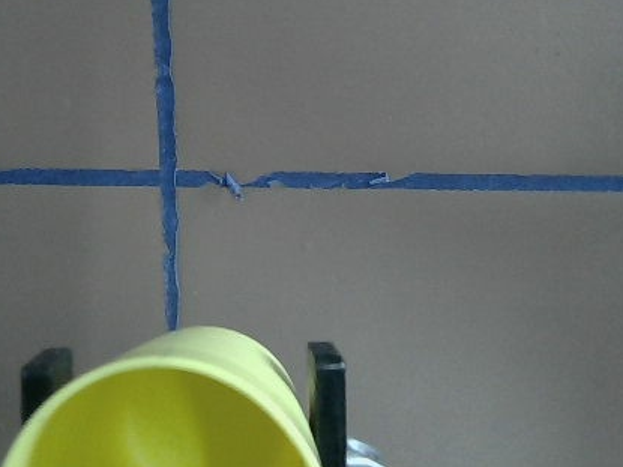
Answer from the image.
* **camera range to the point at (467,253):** 42 cm
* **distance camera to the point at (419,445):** 47 cm
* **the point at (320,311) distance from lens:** 43 cm
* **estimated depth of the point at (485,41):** 38 cm
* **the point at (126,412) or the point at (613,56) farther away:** the point at (613,56)
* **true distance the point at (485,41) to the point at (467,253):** 12 cm
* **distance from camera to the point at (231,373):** 16 cm
